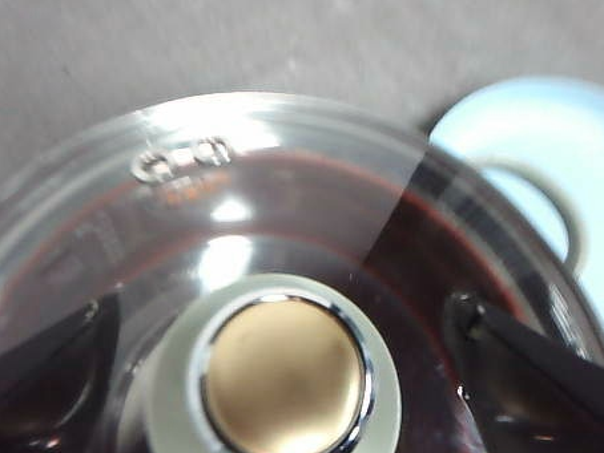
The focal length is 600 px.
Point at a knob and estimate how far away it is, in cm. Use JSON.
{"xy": [284, 381], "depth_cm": 15.1}
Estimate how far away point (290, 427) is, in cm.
14.6
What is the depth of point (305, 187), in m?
0.268
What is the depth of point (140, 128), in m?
0.245
